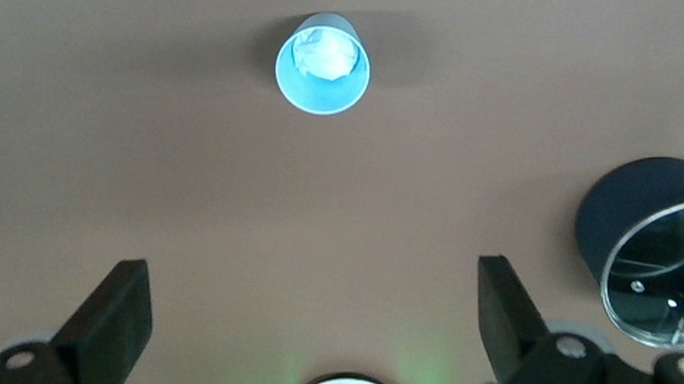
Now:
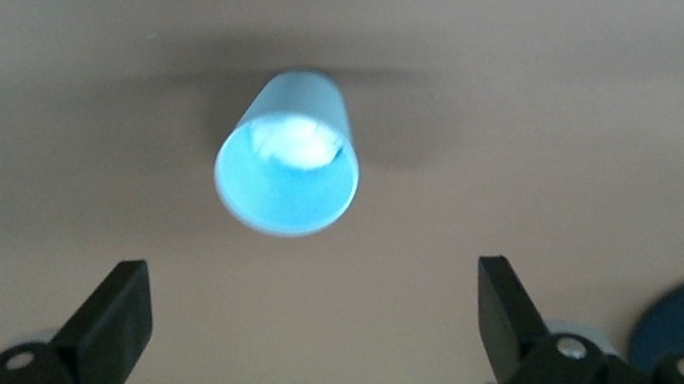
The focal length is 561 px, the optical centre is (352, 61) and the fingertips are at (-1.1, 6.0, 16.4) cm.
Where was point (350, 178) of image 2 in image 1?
[363, 77]
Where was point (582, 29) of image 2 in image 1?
out of view
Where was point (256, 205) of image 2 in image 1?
[299, 98]
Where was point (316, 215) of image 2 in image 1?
[341, 104]
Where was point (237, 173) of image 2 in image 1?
[287, 79]
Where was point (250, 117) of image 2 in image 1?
[299, 32]
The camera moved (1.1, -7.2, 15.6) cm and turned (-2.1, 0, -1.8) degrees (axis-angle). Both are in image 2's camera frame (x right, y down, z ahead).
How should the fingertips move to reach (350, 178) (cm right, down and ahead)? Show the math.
Same point in image 1: (363, 77)
Lens distortion: small
Corrected for the turn = (363, 77) rotated by (2.1, 0, 1.8) degrees = (363, 57)
Parallax in y = 57 - 178 = -121 px
Pixels from centre = 57 - 61 = -4 px
Depth = (focal length * move down - pixels from centre * move ahead) / parallax = (561 * (-7.2) - (-4) * 15.6) / (-121) = (-4039.2 - (-62.4)) / (-121) = -3976.8 / (-121) = 32.9 cm
Right of the camera = (x - centre x) * depth / focal length = (350 - 352) * 32.9 / 561 = -0.1 cm
Down from the camera = (y - centre y) * depth / focal length = (178 - 61) * 32.9 / 561 = 6.9 cm
Offset = (right, down, depth) - fingertips = (-0.1, 6.9, 32.9) - (-1.1, 6.0, 16.4) = (1.0, 0.9, 16.5) cm
If I closed now, would that point be between the fingertips? no
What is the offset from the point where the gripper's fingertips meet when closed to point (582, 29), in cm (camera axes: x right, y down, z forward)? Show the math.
Same point in image 1: out of view, so can't triangulate
Depth ~ 35.0 cm
Right of the camera = (x - centre x) * depth / focal length = (582 - 352) * 35.0 / 561 = 14.3 cm
Down from the camera = (y - centre y) * depth / focal length = (29 - 61) * 35.0 / 561 = -2.0 cm
Offset = (right, down, depth) - fingertips = (14.3, -2.0, 35.0) - (-1.1, 6.0, 16.4) = (15.4, -8.0, 18.6) cm
If I closed now, would that point be between the fingertips? no
